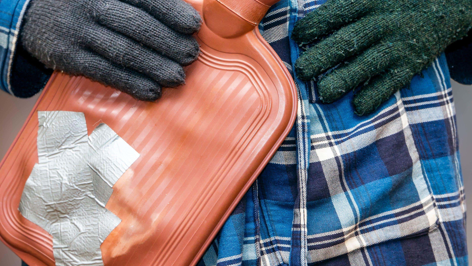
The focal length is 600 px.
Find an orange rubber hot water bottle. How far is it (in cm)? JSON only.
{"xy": [151, 158], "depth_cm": 49.3}
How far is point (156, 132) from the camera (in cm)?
50.0
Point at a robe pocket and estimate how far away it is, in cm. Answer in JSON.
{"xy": [370, 227], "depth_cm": 54.5}
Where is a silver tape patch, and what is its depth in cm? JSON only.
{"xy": [75, 190], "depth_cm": 50.2}
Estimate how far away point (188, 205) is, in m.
0.481
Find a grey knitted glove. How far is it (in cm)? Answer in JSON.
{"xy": [112, 29], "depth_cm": 50.4}
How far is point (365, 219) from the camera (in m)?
0.544
